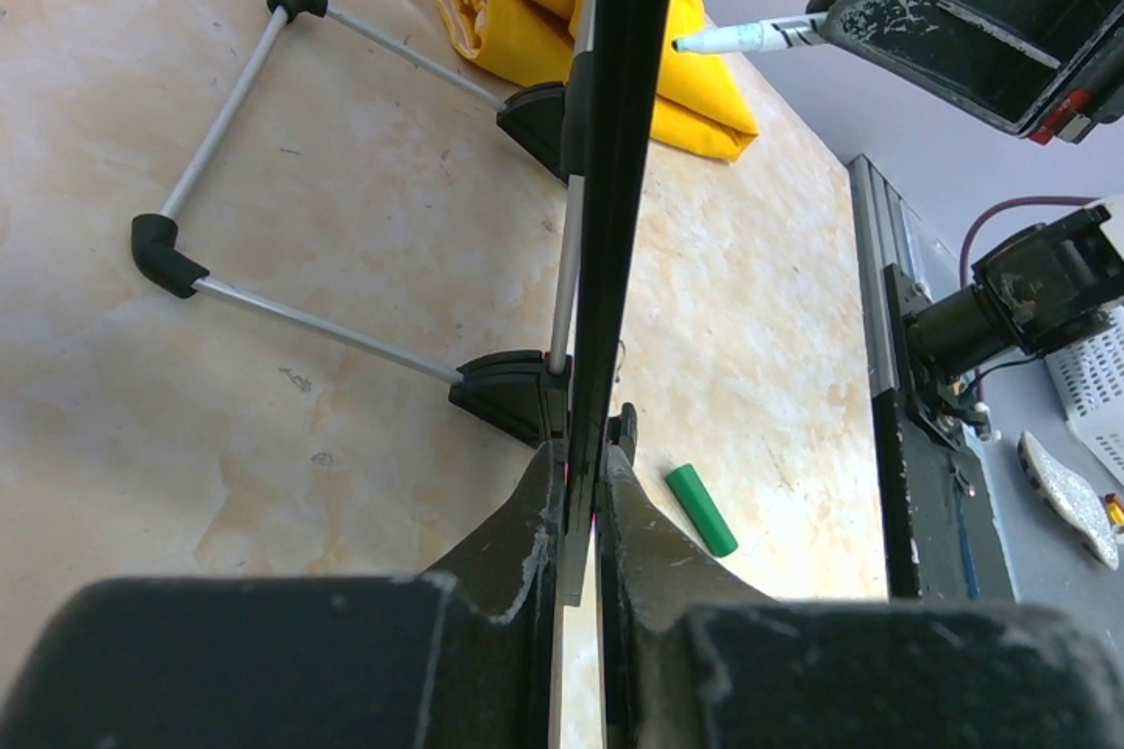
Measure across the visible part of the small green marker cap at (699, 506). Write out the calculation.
Actual span ~ 4.1 cm
Edges: (676, 469), (729, 553)
Span in pixels = sqrt((729 - 676)**2 + (553 - 469)**2) = 99 px
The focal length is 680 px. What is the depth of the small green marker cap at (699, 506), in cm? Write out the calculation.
Distance from the camera = focal length * actual span / span in pixels = 680 * 4.1 / 99 = 28.2 cm
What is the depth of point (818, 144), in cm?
69.7
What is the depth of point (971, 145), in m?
0.748
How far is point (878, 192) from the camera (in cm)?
74.6
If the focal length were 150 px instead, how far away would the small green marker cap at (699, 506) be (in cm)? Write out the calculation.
Distance from the camera = focal length * actual span / span in pixels = 150 * 4.1 / 99 = 6.2 cm
